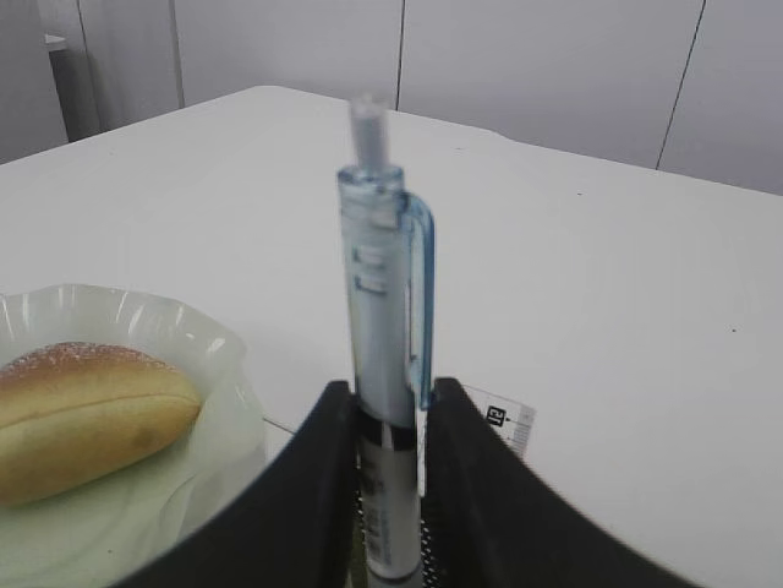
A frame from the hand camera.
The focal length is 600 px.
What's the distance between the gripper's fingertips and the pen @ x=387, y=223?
43 millimeters

